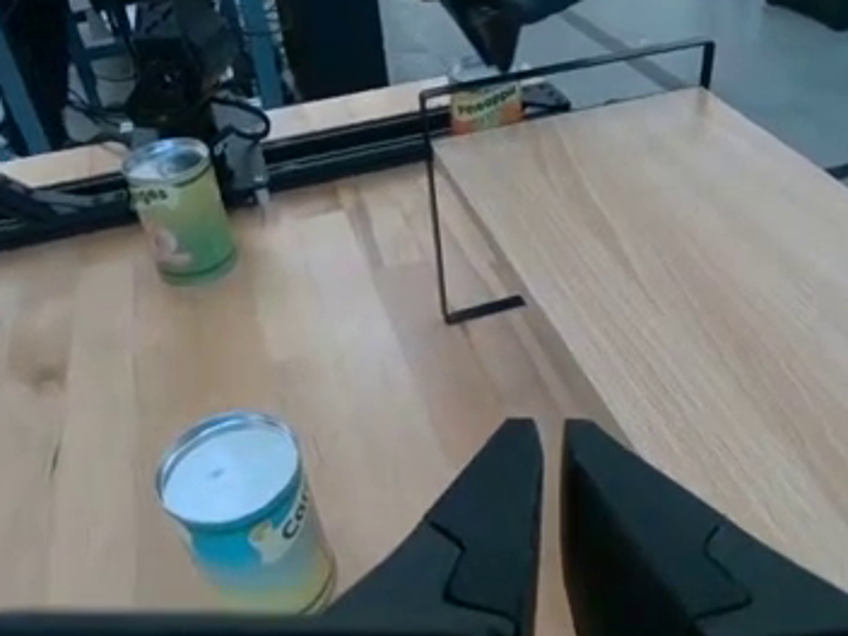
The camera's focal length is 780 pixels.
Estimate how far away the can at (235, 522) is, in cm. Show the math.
True span ≈ 5.9 cm
Edge pixels: (186, 537), (312, 499)
Span in the image = √((312 − 186)² + (537 − 499)²) = 132 px
Distance = focal length × true span / span in the image = 780 × 5.9 / 132 = 34.9 cm
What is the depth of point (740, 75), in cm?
306.4
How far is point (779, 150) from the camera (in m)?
0.464
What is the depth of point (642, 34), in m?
3.438
